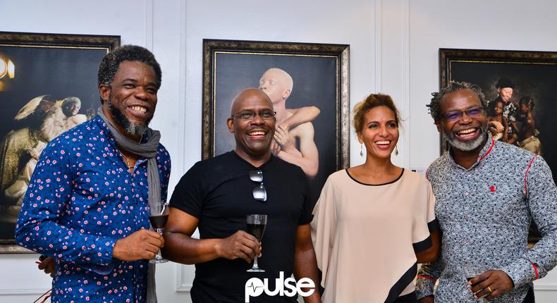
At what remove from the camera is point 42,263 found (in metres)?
2.41

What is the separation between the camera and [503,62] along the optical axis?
13.6ft

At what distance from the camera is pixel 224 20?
3951mm

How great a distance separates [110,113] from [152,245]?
636 millimetres

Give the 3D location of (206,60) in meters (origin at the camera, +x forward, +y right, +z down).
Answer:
(3.87, -0.52, -0.66)

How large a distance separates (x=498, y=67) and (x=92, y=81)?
306cm

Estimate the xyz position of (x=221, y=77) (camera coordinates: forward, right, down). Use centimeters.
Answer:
(388, -42, -54)

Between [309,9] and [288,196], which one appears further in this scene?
[309,9]

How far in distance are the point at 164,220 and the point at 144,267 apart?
0.29 m

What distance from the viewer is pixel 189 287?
3848mm

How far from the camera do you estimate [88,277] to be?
2.11 meters

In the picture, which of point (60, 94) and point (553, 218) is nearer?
point (553, 218)

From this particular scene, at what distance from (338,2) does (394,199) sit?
2.00 metres

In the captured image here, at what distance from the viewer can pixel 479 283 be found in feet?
7.82

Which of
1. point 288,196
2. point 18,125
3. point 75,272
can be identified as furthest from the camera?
point 18,125

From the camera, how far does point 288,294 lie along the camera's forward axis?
2416mm

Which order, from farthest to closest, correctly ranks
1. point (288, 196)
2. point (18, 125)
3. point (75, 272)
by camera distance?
point (18, 125), point (288, 196), point (75, 272)

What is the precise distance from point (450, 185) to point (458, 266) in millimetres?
407

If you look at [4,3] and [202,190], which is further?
[4,3]

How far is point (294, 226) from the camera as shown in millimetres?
2490

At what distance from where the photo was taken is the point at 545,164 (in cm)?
263

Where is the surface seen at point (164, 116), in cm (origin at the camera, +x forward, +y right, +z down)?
(388, -83, -25)

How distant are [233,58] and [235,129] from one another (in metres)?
1.45
